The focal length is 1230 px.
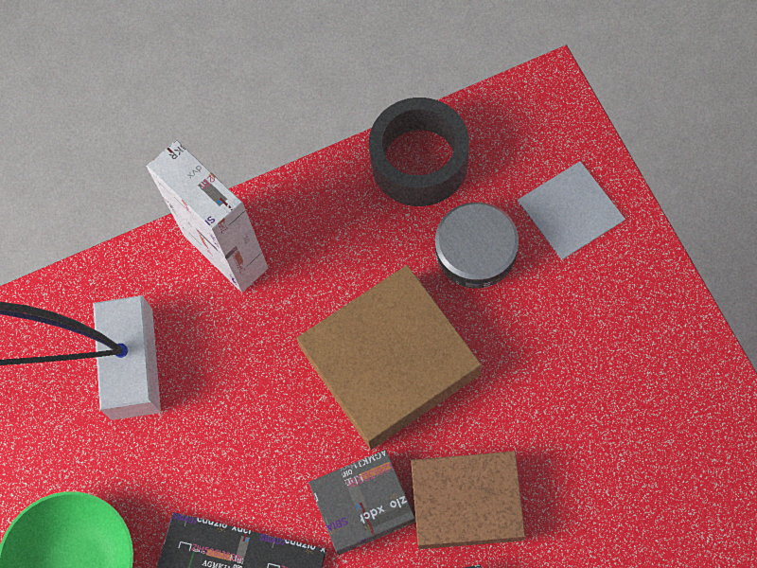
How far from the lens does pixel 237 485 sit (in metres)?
1.212

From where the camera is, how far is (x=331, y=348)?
121.2 cm

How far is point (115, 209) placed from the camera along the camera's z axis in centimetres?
226.9

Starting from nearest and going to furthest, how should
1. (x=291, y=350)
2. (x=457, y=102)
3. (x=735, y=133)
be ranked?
(x=291, y=350) < (x=457, y=102) < (x=735, y=133)

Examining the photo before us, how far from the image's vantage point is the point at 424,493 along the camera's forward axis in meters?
1.169

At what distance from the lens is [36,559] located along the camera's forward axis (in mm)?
1191

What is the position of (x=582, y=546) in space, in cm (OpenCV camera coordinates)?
(19.5, 25.1, 117.4)

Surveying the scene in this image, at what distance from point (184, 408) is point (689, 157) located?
4.298ft

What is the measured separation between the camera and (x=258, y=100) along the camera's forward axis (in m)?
2.330

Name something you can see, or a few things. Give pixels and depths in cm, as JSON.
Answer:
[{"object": "can", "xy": [476, 244], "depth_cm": 124.6}, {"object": "box", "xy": [208, 215], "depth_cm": 111.9}]

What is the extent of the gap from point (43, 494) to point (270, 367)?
256 mm

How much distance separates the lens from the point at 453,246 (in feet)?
4.090

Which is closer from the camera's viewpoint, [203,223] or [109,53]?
[203,223]

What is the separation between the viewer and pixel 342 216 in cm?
130.2

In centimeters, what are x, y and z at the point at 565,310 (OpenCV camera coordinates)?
(19.1, 2.7, 125.5)

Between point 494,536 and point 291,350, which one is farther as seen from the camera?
point 291,350

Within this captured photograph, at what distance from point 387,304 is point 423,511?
0.680ft

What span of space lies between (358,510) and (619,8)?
148.1cm
